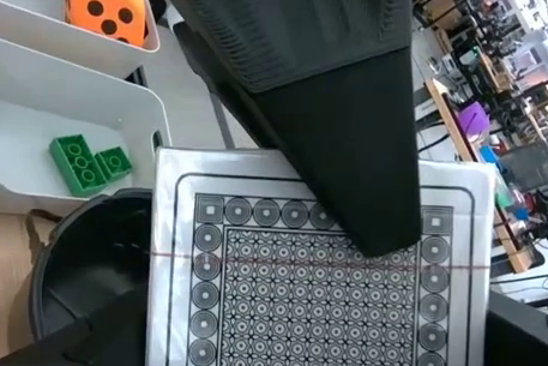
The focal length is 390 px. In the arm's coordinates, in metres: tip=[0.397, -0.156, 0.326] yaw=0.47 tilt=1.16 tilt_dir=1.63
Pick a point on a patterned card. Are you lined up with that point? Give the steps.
Patterned card: at (313, 311)
Spot straight below the gripper: (298, 282)
Error right in the image: about -0.018 m (as if seen from straight overhead; perspective puts the point's pixel right of the landing spot)
Error up in the image: about -0.021 m
Image right, in the arm's axes = (cos(yaw), sin(yaw)) = (cos(0.47), sin(0.47)) = (0.892, 0.453)
Image up, in the arm's axes = (-sin(yaw), cos(yaw)) = (-0.453, 0.892)
Move = error right * image right + error up * image up = -0.018 * (0.892, 0.453) + (-0.021) * (-0.453, 0.892) = (-0.007, -0.027) m
Target = tip + move = (0.397, -0.156) + (-0.007, -0.027) = (0.390, -0.183) m
Distance to move = sqrt((-0.007)^2 + (-0.027)^2) = 0.028 m
Lined up (within 0.02 m)? 0.028 >= 0.02, so no
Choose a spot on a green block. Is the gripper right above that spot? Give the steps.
Green block: at (89, 162)
Spot straight below the gripper: (298, 282)
Error right in the image: about -0.007 m
Error up in the image: about 0.250 m
Image right, in the arm's axes = (cos(yaw), sin(yaw)) = (cos(0.47), sin(0.47)) = (0.892, 0.453)
Image up, in the arm's axes = (-sin(yaw), cos(yaw)) = (-0.453, 0.892)
Move = error right * image right + error up * image up = -0.007 * (0.892, 0.453) + 0.250 * (-0.453, 0.892) = (-0.119, 0.220) m
Target = tip + move = (0.397, -0.156) + (-0.119, 0.220) = (0.278, 0.064) m
Distance to move = sqrt((-0.119)^2 + 0.220^2) = 0.250 m
Lined up (within 0.02 m)? 0.250 >= 0.02, so no
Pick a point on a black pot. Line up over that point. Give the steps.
Black pot: at (85, 280)
Spot straight below the gripper: (298, 282)
Error right in the image: about 0.031 m (as if seen from straight overhead; perspective puts the point's pixel left of the landing spot)
Error up in the image: about 0.127 m
Image right, in the arm's axes = (cos(yaw), sin(yaw)) = (cos(0.47), sin(0.47)) = (0.892, 0.453)
Image up, in the arm's axes = (-sin(yaw), cos(yaw)) = (-0.453, 0.892)
Move = error right * image right + error up * image up = 0.031 * (0.892, 0.453) + 0.127 * (-0.453, 0.892) = (-0.030, 0.127) m
Target = tip + move = (0.397, -0.156) + (-0.030, 0.127) = (0.367, -0.029) m
Distance to move = sqrt((-0.030)^2 + 0.127^2) = 0.130 m
Lined up before the move (within 0.02 m)? 0.130 >= 0.02, so no
